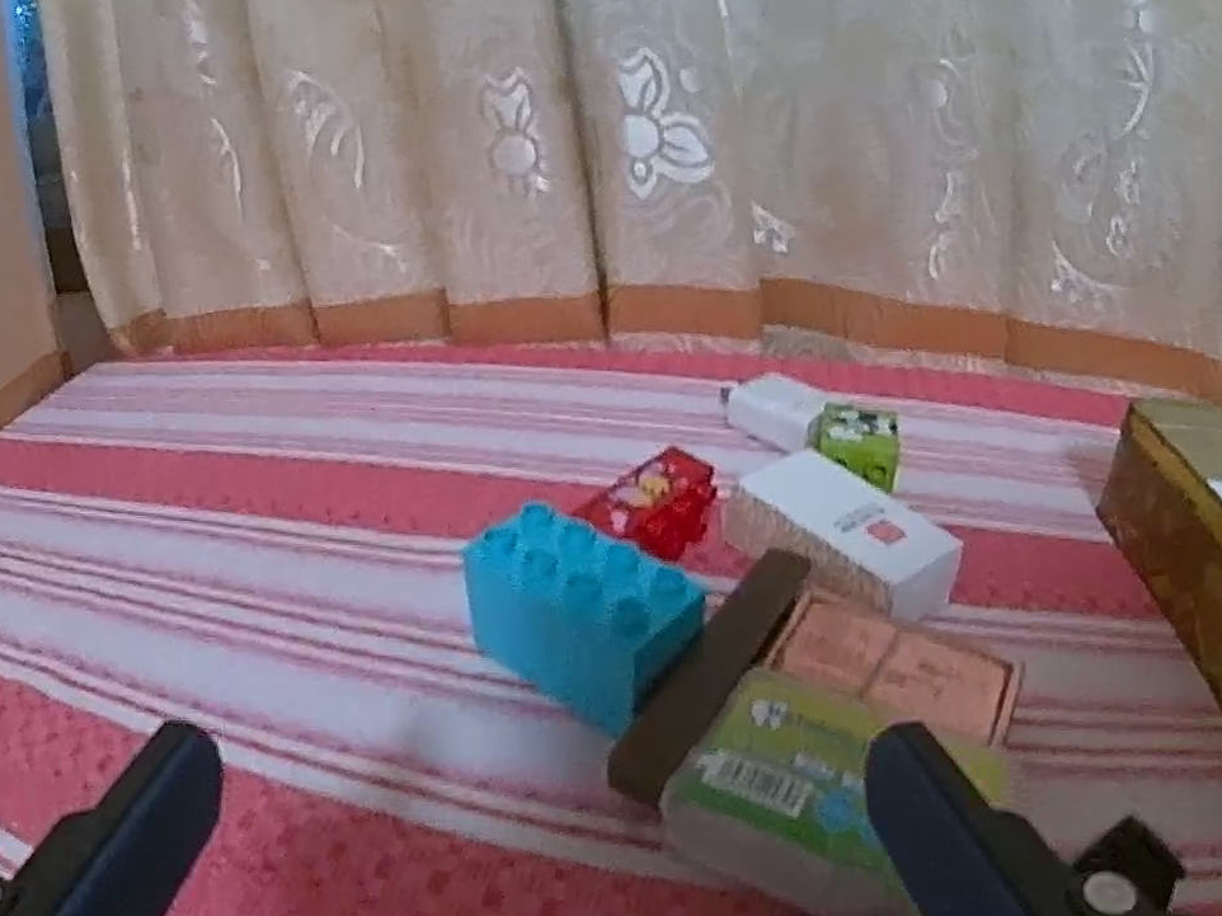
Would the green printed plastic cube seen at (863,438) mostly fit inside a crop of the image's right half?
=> yes
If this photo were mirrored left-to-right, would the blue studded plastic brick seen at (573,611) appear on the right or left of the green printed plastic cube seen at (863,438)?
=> right
